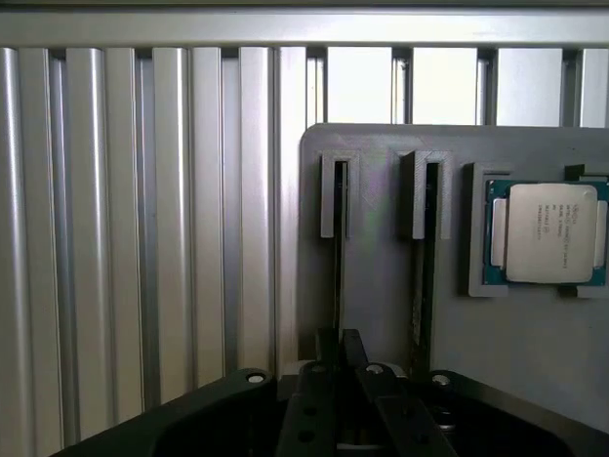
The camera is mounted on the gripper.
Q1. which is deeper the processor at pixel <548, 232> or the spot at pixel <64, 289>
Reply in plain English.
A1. Between the spot at pixel <64, 289> and the processor at pixel <548, 232>, the one that lies farther from the camera is the spot at pixel <64, 289>.

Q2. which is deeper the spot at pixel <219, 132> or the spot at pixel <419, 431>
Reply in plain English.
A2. Between the spot at pixel <419, 431> and the spot at pixel <219, 132>, the one that lies farther from the camera is the spot at pixel <219, 132>.

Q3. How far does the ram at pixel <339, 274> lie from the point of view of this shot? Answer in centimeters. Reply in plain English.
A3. Along the camera's viewing axis, the ram at pixel <339, 274> is 17 centimetres out.

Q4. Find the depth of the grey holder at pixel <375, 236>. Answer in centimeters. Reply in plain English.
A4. Looking through the camera, the grey holder at pixel <375, 236> is about 17 centimetres away.

